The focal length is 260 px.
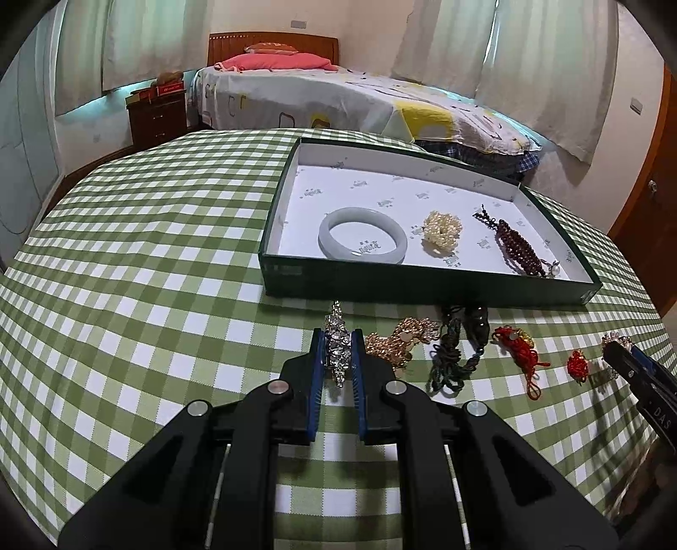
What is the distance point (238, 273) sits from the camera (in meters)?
0.168

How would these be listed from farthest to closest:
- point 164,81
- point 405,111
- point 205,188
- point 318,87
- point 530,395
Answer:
1. point 164,81
2. point 318,87
3. point 405,111
4. point 205,188
5. point 530,395

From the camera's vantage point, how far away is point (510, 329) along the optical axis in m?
0.146

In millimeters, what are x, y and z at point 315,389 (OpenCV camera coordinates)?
(-7, 36, 76)

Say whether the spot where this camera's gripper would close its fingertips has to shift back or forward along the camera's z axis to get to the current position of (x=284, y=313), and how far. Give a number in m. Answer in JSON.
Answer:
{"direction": "forward", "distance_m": 0.021}

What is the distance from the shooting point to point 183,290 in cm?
15.1

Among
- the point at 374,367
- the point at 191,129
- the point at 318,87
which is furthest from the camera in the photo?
the point at 191,129

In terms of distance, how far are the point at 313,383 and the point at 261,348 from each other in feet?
0.214

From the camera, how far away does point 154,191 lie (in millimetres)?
233

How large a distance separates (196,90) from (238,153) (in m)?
1.886

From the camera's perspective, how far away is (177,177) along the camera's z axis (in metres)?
0.257

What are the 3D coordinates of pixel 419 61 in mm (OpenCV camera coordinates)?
(627, -1626, 1434)

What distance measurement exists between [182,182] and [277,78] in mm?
716

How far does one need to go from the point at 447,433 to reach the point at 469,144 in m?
0.831

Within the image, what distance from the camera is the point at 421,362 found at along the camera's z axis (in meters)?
0.139

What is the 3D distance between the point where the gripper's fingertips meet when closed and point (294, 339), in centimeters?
2.6

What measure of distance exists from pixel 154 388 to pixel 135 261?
0.109 m

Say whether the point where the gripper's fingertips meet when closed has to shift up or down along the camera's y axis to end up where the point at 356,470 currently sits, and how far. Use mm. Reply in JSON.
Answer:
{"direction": "down", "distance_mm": 56}

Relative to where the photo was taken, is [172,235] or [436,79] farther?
[436,79]

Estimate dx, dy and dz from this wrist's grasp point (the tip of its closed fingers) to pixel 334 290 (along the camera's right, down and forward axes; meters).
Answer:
(-0.002, -0.025, 0.024)

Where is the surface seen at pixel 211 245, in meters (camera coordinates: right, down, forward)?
(-0.097, -0.021, 0.183)

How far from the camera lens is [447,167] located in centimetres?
30.2

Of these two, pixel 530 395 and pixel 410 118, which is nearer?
pixel 530 395

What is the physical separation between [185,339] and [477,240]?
260 millimetres

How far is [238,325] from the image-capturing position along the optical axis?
0.141 meters

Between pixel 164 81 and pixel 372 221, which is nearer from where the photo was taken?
pixel 372 221

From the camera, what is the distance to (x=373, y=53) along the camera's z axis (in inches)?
69.54
